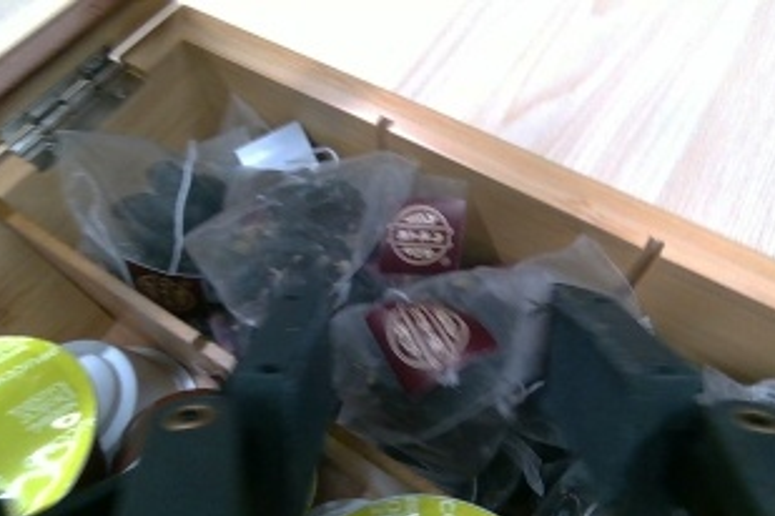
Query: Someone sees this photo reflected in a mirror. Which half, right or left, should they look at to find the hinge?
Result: Right
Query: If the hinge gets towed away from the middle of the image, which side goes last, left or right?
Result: Right
